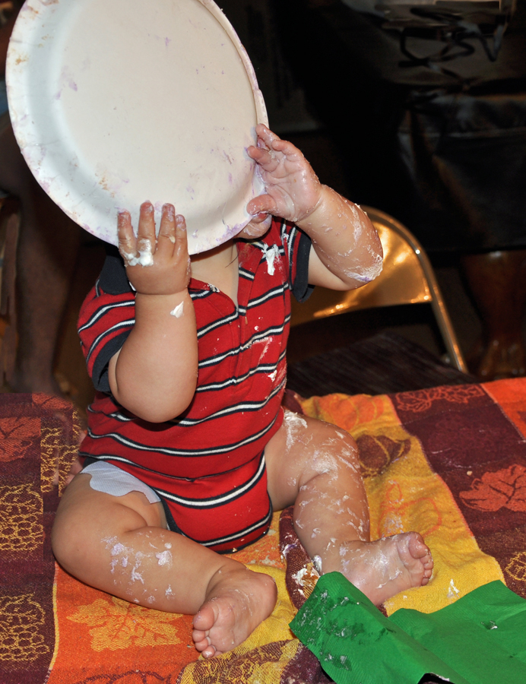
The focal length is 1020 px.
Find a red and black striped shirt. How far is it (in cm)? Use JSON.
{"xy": [220, 397], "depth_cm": 93.9}
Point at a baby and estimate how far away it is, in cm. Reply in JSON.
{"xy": [220, 414], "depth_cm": 94.6}
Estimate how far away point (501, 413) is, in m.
1.151
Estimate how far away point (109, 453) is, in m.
0.964
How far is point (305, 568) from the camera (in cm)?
94.2
